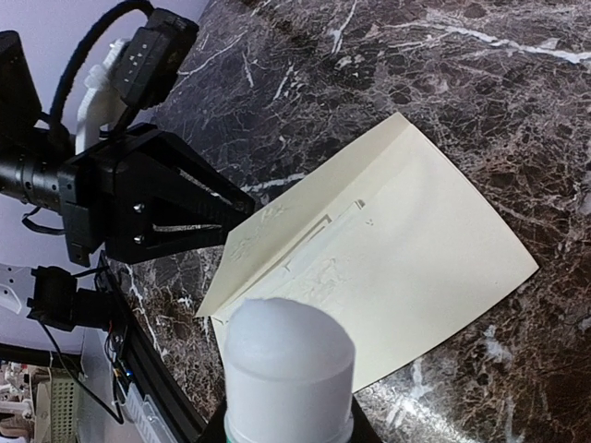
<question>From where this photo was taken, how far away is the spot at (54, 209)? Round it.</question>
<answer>0.17 metres</answer>
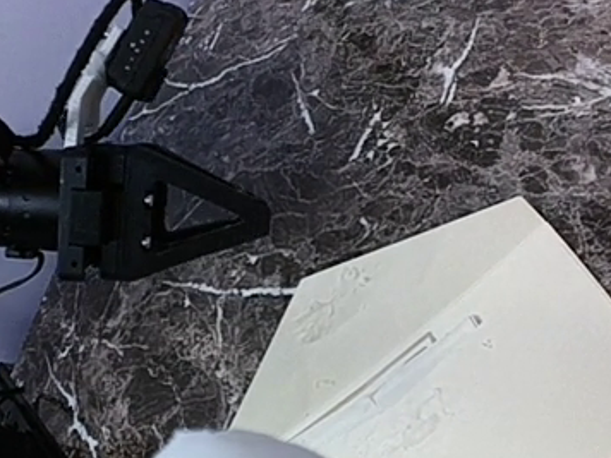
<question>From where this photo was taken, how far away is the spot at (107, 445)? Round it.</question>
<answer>0.43 metres</answer>
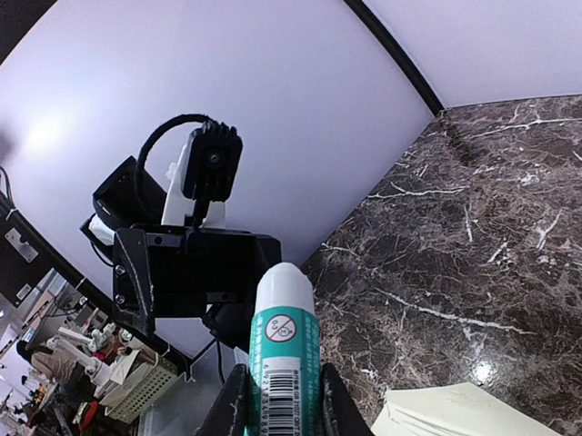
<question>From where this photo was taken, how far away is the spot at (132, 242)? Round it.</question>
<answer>0.18 metres</answer>
